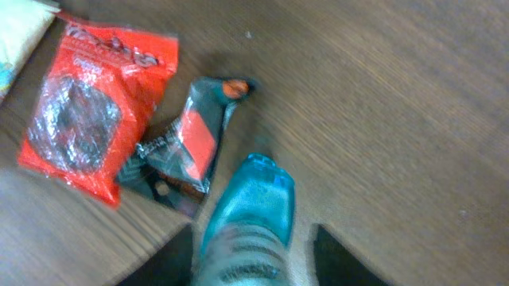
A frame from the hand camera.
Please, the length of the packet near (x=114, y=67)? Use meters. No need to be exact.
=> 0.14 meters
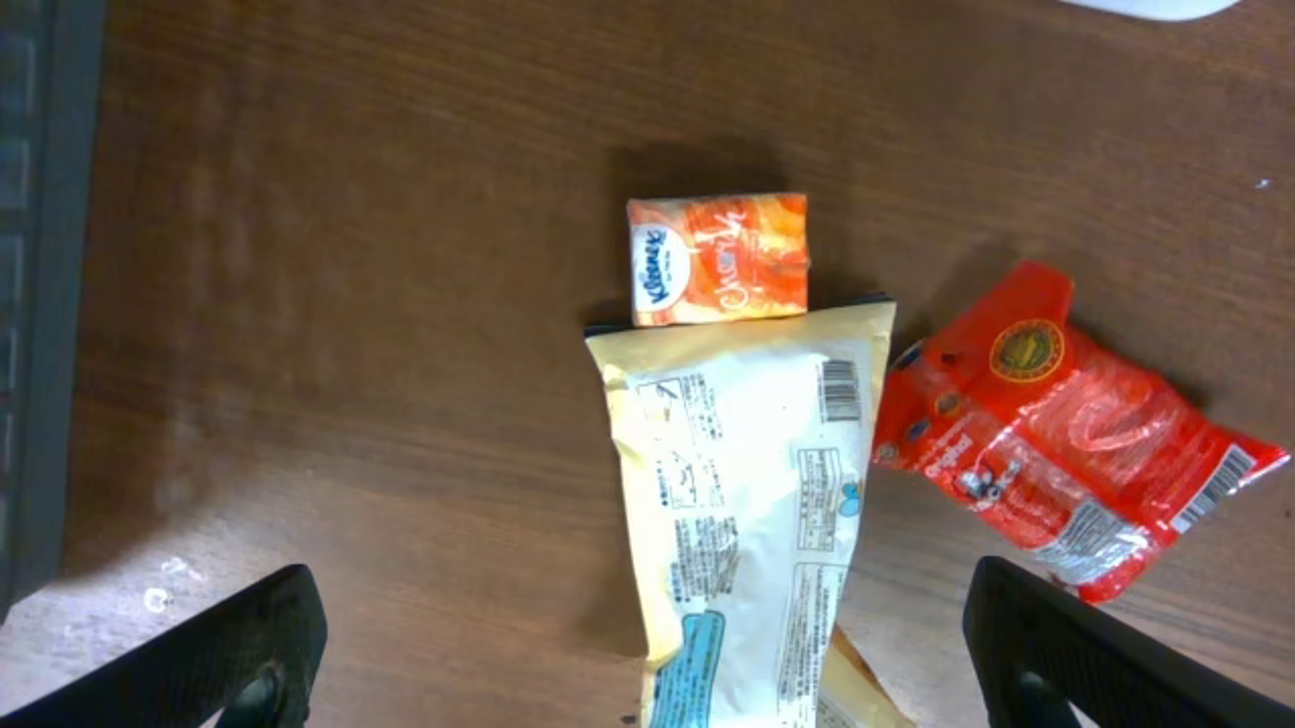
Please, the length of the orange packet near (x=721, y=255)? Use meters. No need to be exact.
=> 0.07 meters
